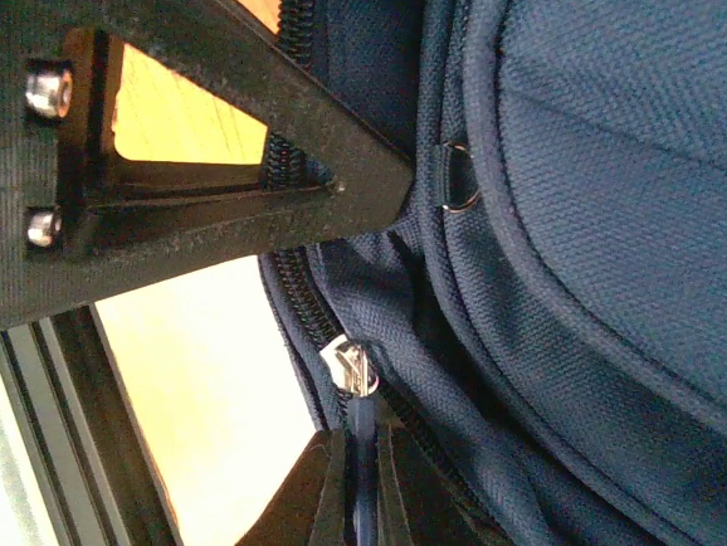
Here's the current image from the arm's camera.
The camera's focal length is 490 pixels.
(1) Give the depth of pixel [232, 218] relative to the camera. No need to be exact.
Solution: 9 centimeters
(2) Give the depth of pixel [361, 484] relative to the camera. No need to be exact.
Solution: 8 centimeters
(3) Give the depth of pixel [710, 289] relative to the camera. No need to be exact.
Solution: 7 centimeters
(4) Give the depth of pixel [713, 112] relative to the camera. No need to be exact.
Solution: 6 centimeters
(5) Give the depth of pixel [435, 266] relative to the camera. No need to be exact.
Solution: 10 centimeters
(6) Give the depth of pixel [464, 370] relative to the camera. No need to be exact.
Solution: 10 centimeters
